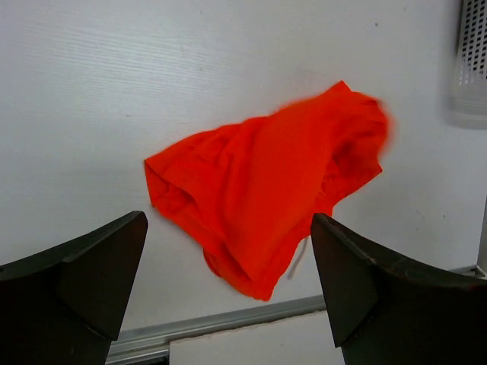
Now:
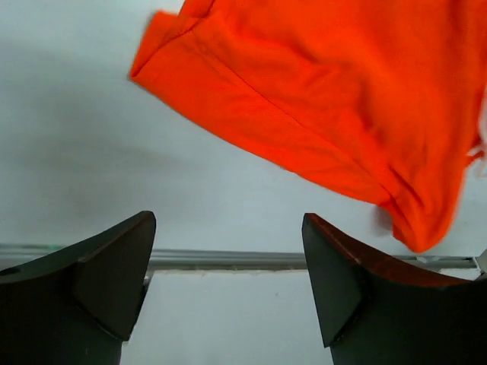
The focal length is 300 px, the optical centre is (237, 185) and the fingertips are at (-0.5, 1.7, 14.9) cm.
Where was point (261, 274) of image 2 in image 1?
[259, 327]
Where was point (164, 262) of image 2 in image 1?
[176, 334]
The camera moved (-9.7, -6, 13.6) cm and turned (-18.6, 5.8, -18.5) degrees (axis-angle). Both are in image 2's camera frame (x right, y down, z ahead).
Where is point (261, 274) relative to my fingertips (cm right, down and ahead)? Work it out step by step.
Same point in image 1: (259, 327)
Lens distortion: small
Without the rotation = (259, 327) rotated by (18.6, -5.8, 18.5) degrees = (201, 217)
Disparity in x = 201 − 261 = -60 px
Pixels from centre = 201 − 237 = -36 px
Depth = (focal length × move right − pixels from centre × move ahead) ÷ disparity = (300 × (-9.7) − (-36) × 13.6) ÷ (-60) = (-2910 − (-489.6)) ÷ (-60) = -2420.4 ÷ (-60) = 40.3 cm
Right of the camera = (x − centre x) × depth ÷ focal length = (261 − 237) × 40.3 ÷ 300 = 3.2 cm
Down from the camera = (y − centre y) × depth ÷ focal length = (274 − 185) × 40.3 ÷ 300 = 12.0 cm
From the fingertips = (right, down, depth) − fingertips = (3.2, 12.0, 40.3) − (-0.5, 1.7, 14.9) = (3.7, 10.3, 25.4) cm
Between the fingers? no
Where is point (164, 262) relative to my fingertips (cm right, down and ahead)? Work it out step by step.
Same point in image 1: (176, 334)
Lens distortion: small
Without the rotation = (176, 334) rotated by (18.6, -5.8, 18.5) degrees = (124, 201)
Disparity in y = 201 − 262 = -61 px
Pixels from centre = 201 − 185 = 16 px
Depth = (focal length × move down − pixels from centre × move ahead) ÷ disparity = (300 × (-6) − 16 × 13.6) ÷ (-61) = (-1800 − 217.6) ÷ (-61) = -2017.6 ÷ (-61) = 33.1 cm
Right of the camera = (x − centre x) × depth ÷ focal length = (164 − 237) × 33.1 ÷ 300 = -8.1 cm
Down from the camera = (y − centre y) × depth ÷ focal length = (262 − 185) × 33.1 ÷ 300 = 8.5 cm
From the fingertips = (right, down, depth) − fingertips = (-8.1, 8.5, 33.1) − (-0.5, 1.7, 14.9) = (-7.6, 6.8, 18.2) cm
Between the fingers? no
